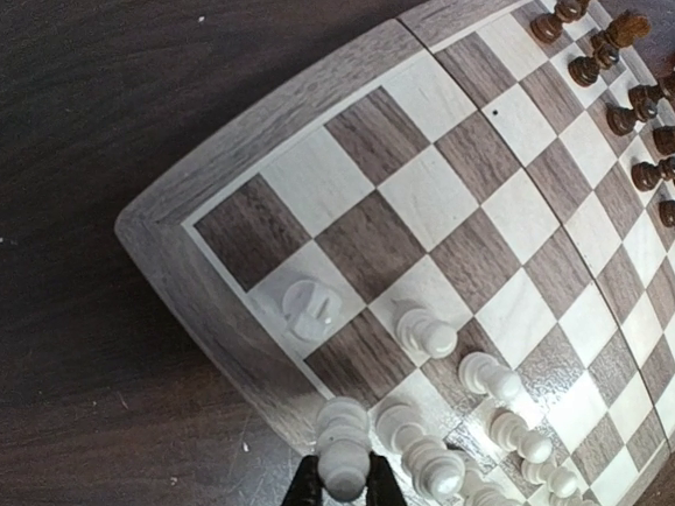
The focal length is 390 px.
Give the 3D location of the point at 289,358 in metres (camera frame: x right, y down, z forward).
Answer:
(-0.017, 0.037, 0.133)

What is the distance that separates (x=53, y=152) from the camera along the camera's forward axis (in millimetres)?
148

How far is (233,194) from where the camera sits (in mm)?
135

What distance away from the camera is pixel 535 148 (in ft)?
0.504

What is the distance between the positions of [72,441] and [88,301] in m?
0.068

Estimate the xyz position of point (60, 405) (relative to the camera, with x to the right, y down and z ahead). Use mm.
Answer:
(-128, 68, 140)

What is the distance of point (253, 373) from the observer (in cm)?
13.1

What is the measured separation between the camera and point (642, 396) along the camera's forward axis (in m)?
0.155

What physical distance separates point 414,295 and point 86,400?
0.490ft

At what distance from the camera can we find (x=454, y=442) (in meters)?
0.140

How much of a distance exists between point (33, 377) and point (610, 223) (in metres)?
0.284

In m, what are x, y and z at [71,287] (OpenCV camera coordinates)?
(-0.117, 0.014, 0.146)

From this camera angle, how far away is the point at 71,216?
14.8 cm

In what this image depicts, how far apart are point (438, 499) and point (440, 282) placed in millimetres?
77

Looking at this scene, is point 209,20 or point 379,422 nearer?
point 379,422

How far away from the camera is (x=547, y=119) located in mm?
156

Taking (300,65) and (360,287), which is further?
(300,65)

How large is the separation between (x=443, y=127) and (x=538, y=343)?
9.7cm

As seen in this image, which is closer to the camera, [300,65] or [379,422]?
[379,422]

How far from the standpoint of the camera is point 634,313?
0.157 m

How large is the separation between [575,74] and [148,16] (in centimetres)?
21.6
